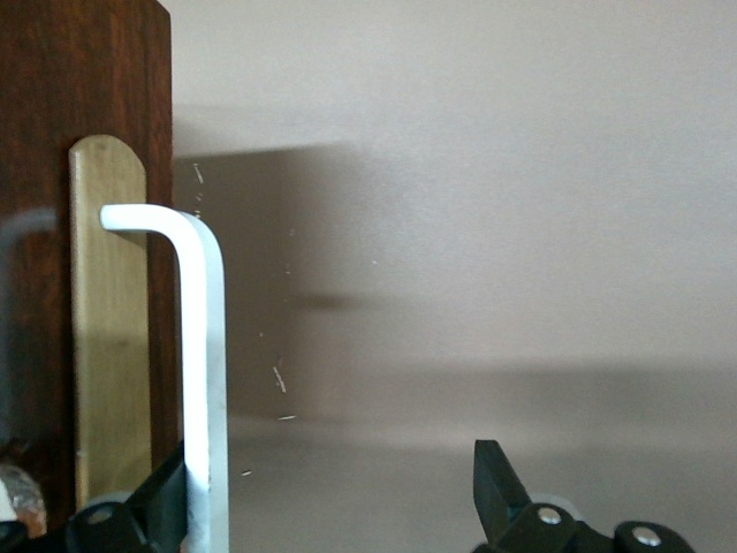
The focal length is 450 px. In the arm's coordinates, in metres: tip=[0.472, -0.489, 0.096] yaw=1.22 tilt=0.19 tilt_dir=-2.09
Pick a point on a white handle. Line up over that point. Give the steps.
White handle: pixel (192, 239)
Spot straight below the gripper: (388, 375)
Error right in the image ≈ -0.032 m
Error up in the image ≈ 0.078 m
Image right, in the arm's axes = (cos(yaw), sin(yaw)) = (cos(1.22), sin(1.22)) = (0.344, 0.939)
Image up, in the arm's axes = (-sin(yaw), cos(yaw)) = (-0.939, 0.344)
Move = error right × image right + error up × image up = -0.032 × (0.344, 0.939) + 0.078 × (-0.939, 0.344) = (-0.084, -0.003) m
New position = tip + move = (0.472, -0.489) + (-0.084, -0.003) = (0.388, -0.492) m
Length of the move = √((-0.084)² + (-0.003)²) = 0.084 m
Lined up already (within 0.02 m)? 0.084 ≥ 0.02, so no
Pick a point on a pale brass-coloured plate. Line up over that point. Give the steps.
Pale brass-coloured plate: pixel (108, 175)
Spot straight below the gripper: (388, 375)
Error right in the image ≈ -0.066 m
Error up in the image ≈ 0.098 m
Image right, in the arm's axes = (cos(yaw), sin(yaw)) = (cos(1.22), sin(1.22)) = (0.344, 0.939)
Image up, in the arm's axes = (-sin(yaw), cos(yaw)) = (-0.939, 0.344)
Move = error right × image right + error up × image up = -0.066 × (0.344, 0.939) + 0.098 × (-0.939, 0.344) = (-0.115, -0.028) m
New position = tip + move = (0.472, -0.489) + (-0.115, -0.028) = (0.357, -0.517) m
Length of the move = √((-0.115)² + (-0.028)²) = 0.118 m
Lined up already (within 0.02 m)? 0.118 ≥ 0.02, so no
